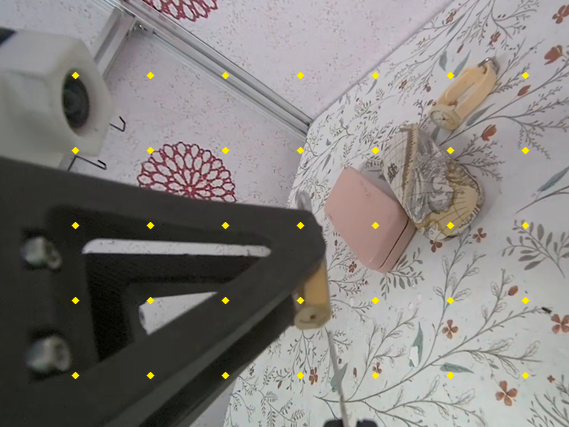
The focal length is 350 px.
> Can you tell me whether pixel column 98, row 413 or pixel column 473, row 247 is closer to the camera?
Pixel column 98, row 413.
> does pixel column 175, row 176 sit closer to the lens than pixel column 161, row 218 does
No.
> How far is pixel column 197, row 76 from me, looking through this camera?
76.3 cm.
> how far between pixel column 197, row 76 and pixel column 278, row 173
23.3 cm.
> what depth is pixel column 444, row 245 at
29.5 cm.
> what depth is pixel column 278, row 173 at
80.2 cm.
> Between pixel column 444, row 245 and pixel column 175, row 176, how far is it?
53.7 cm.
